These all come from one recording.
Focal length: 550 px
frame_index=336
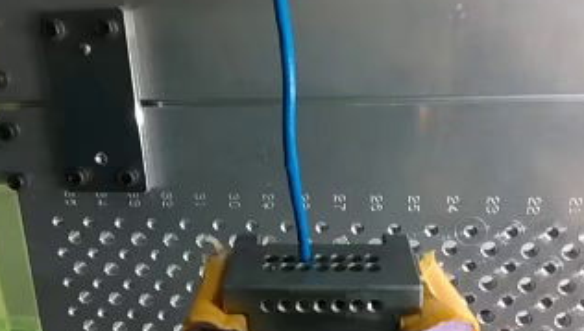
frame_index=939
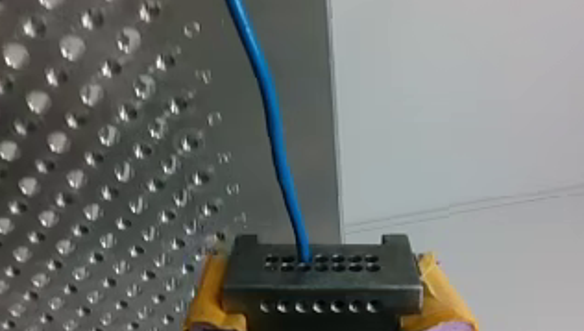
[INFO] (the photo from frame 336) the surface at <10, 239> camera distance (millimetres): 347
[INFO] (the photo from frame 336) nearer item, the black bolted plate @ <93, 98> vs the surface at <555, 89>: surface at <555, 89>
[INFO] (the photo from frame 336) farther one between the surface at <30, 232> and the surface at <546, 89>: surface at <30, 232>
